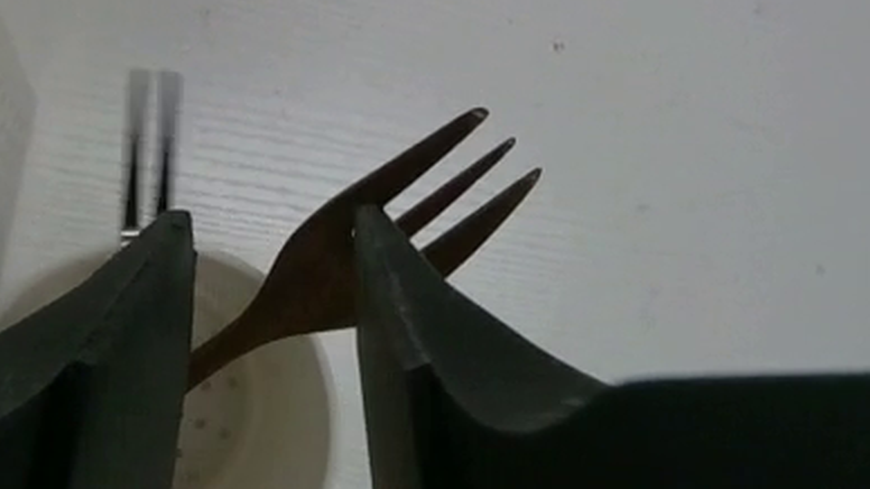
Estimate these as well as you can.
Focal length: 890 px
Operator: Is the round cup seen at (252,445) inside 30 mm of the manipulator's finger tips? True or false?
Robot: False
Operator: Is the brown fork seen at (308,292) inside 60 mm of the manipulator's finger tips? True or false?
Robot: True
